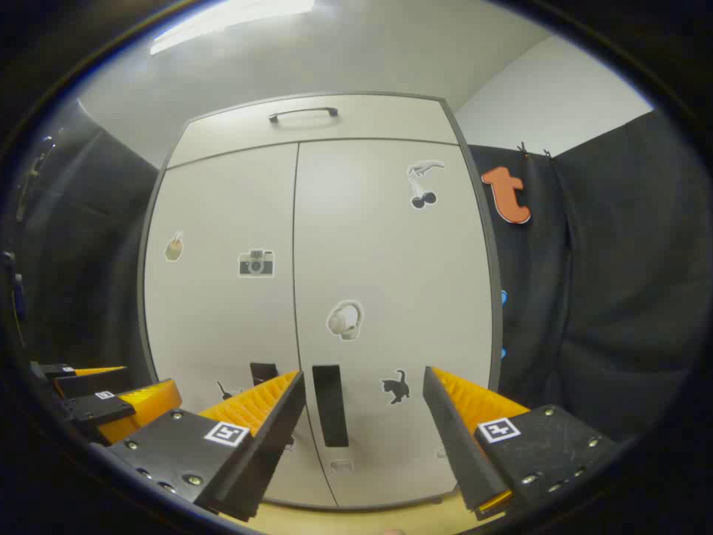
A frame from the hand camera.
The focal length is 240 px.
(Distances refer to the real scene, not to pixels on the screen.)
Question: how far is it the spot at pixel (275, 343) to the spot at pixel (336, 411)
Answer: 118 millimeters

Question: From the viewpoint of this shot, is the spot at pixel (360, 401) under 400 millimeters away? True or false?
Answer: true

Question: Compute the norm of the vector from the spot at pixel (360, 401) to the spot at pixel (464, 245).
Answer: 252 millimeters

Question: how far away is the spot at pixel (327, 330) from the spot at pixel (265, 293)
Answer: 84 millimeters

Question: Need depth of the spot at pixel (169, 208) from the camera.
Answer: 267 millimeters

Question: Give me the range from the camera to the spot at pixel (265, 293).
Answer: 255 millimeters

